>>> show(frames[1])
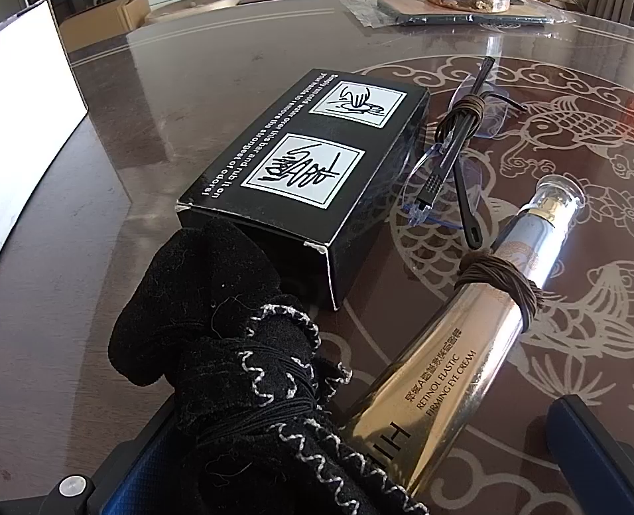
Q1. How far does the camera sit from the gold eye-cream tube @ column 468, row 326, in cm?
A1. The camera is 10.7 centimetres from the gold eye-cream tube @ column 468, row 326.

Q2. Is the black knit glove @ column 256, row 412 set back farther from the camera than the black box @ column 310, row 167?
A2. no

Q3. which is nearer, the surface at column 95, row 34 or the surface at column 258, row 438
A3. The surface at column 258, row 438, I think.

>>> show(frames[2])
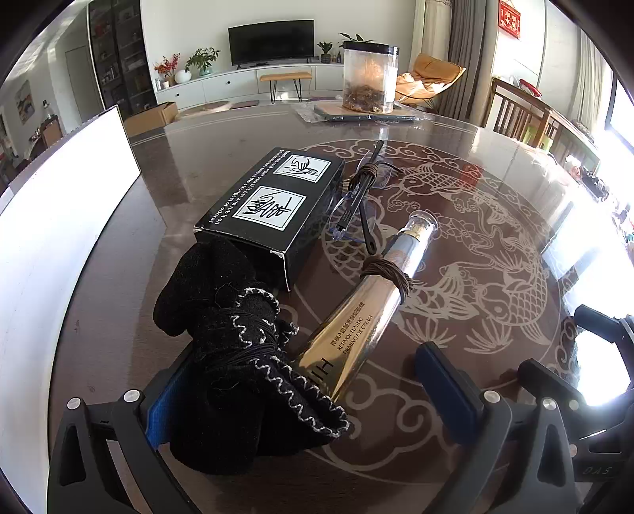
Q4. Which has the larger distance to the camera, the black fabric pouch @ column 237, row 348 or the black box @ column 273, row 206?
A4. It would be the black box.

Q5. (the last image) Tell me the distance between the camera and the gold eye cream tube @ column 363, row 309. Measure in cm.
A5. It's about 11.1 centimetres away.

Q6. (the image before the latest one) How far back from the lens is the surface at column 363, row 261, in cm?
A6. It's roughly 14.6 centimetres from the lens.

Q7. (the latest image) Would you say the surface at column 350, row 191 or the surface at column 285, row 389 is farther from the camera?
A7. the surface at column 350, row 191

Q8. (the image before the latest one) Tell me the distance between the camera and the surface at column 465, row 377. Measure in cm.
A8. 10.0 centimetres.

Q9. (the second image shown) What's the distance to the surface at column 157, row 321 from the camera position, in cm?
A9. Depth: 8.9 centimetres.

